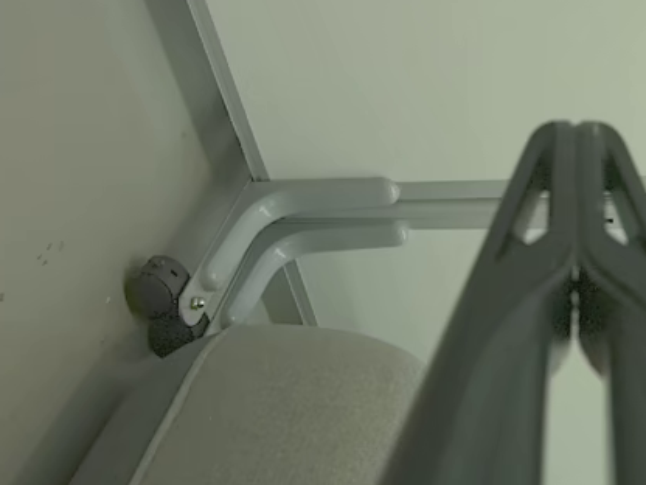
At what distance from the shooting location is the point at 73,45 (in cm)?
78.5

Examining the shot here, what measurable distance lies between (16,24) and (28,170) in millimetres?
126

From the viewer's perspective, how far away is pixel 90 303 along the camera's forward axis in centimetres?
83.4

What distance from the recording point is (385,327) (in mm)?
1117

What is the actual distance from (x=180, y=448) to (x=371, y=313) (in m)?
0.427

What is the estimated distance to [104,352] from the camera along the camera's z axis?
0.856m

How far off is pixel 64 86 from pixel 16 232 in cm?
13.9

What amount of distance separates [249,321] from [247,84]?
29.4 cm

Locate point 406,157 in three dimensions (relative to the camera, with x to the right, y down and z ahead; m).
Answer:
(0.095, -0.097, 0.905)

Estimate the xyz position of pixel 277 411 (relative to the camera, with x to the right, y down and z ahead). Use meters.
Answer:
(-0.033, 0.143, 0.730)

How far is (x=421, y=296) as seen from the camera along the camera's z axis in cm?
105.7

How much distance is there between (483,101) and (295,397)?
35.1cm

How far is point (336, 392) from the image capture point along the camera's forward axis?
2.415 feet

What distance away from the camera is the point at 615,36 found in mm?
715

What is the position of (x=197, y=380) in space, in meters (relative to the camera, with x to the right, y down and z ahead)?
(-0.105, 0.120, 0.778)

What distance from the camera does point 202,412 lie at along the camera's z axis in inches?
29.42

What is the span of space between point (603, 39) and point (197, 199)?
51.5 cm

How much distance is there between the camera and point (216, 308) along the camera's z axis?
3.078 ft
